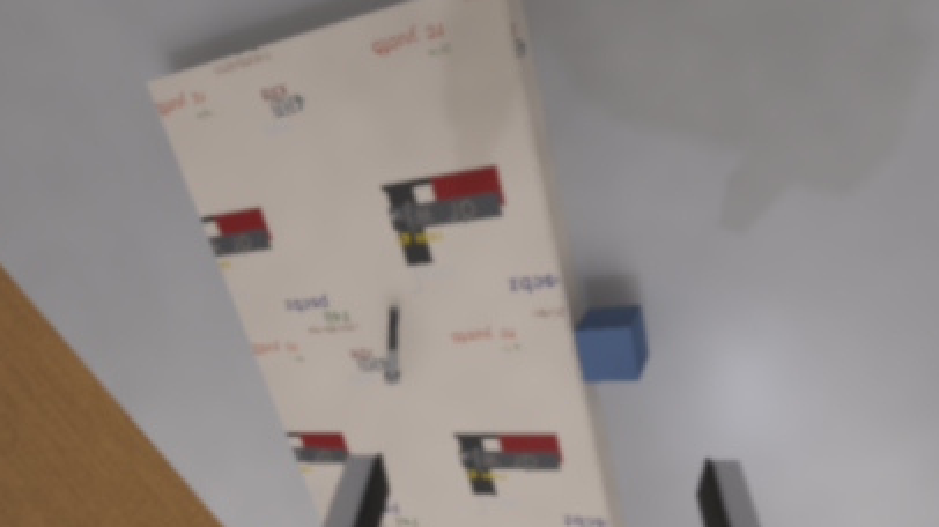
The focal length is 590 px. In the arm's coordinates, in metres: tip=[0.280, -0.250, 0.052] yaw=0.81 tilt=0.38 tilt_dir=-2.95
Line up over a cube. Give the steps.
Cube: at (611, 343)
Going straight down, the gripper lands at: (608, 349)
Offset right in the image ≈ 0.001 m
Offset up in the image ≈ 0.003 m
Image right, in the arm's axes = (cos(yaw), sin(yaw)) = (cos(0.81), sin(0.81)) = (0.689, 0.724)
Image up, in the arm's axes = (-sin(yaw), cos(yaw)) = (-0.724, 0.689)
Move = offset right × image right + offset up × image up = 0.001 × (0.689, 0.724) + 0.003 × (-0.724, 0.689) = (-0.001, 0.003) m
Goal = tip + move = (0.280, -0.250) + (-0.001, 0.003) = (0.279, -0.247) m
Length of the move = √((-0.001)² + 0.003²) = 0.003 m
Lined up before moving (within 0.02 m)? 0.003 < 0.02, so yes
